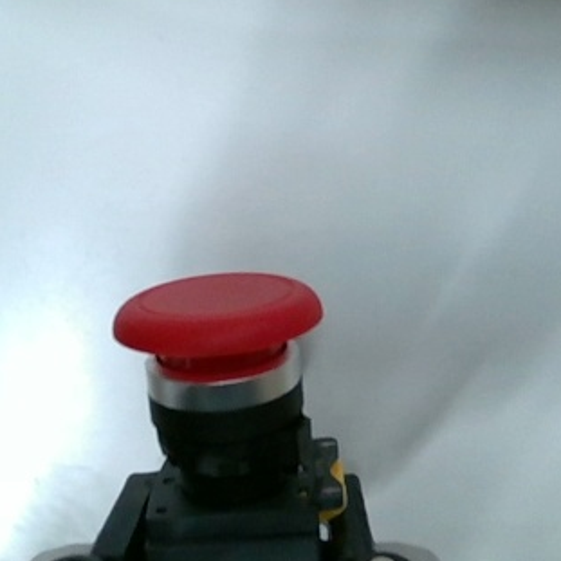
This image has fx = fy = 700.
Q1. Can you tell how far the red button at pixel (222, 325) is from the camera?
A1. It's 132 mm away.

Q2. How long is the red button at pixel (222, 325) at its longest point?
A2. It's 40 mm long.

